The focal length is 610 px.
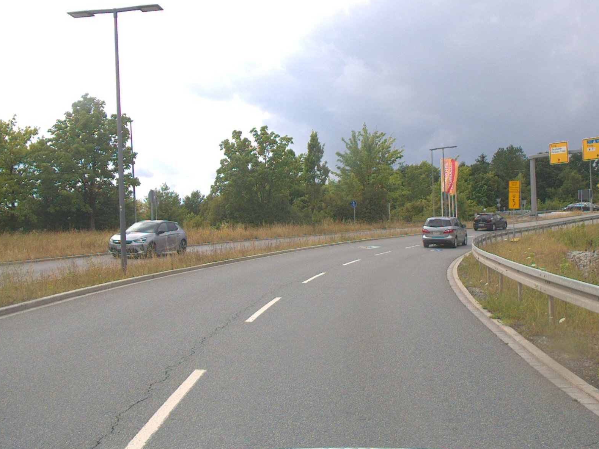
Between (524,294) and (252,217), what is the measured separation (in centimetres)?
4176

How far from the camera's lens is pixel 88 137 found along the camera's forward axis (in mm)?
42929

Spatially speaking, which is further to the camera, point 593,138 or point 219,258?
point 593,138

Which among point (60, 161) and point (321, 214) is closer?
point (60, 161)

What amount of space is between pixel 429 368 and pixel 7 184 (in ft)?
138

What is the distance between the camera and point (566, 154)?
6205 cm

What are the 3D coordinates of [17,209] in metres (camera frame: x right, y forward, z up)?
(-18.93, 42.11, 0.96)

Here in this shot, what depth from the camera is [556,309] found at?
8667 mm

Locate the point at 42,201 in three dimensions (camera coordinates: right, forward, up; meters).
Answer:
(-19.21, 46.87, 1.65)

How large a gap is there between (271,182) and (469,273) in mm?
37032

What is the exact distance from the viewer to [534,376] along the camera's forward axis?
6.18 metres

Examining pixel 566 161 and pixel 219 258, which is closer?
pixel 219 258

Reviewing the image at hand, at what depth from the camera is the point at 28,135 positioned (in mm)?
44231

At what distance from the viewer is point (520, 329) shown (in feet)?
28.8

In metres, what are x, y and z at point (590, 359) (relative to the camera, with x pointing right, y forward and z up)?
(3.32, 6.86, -1.47)

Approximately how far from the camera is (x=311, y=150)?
1931 inches

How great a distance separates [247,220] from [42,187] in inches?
633

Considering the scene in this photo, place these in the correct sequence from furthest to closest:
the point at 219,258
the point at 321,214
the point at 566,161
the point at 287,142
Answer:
the point at 566,161 > the point at 321,214 > the point at 287,142 > the point at 219,258

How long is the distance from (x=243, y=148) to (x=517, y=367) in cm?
4846

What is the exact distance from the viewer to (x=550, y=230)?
134ft

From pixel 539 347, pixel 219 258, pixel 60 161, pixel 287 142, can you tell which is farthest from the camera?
pixel 287 142

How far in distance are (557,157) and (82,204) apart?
153ft

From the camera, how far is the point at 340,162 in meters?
65.1
